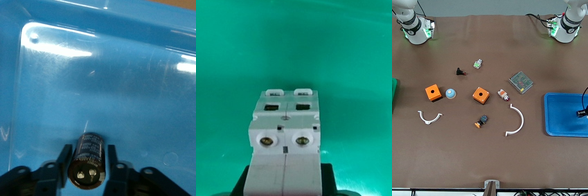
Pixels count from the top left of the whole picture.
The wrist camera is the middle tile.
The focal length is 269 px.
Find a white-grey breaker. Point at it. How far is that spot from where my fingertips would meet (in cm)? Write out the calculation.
Where the fingertips would meet: pixel (288, 178), depth ≈ 16.4 cm
White-grey breaker: pixel (285, 135), depth ≈ 13.6 cm
Ahead = object depth − fingertip depth = 13.6 − 16.4 = -2.8 cm
Right of the fingertips ≈ 0.0 cm
Down from the fingertips ≈ -3.2 cm
Straight-line distance = √(ahead² + right² + down²) = √((-2.8)² + 0.0² + (-3.2)²) = 4.3 cm
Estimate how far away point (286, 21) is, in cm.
16.3
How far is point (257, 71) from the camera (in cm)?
18.1
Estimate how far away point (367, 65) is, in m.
0.171
